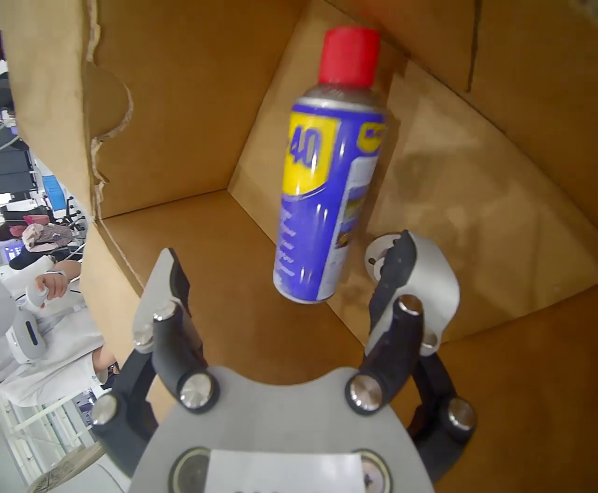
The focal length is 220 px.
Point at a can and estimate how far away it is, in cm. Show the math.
Position in the image: (327, 186)
Opposite edges: (286, 150), (371, 178)
Apparent span = √((371 - 286)² + (178 - 150)²) = 89 px
Actual span ≈ 5.8 cm
Depth = focal length · actual span / apparent span = 220 · 5.8 / 89 = 14.3 cm
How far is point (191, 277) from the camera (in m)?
0.21
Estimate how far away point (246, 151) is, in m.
0.26
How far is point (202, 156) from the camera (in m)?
0.22
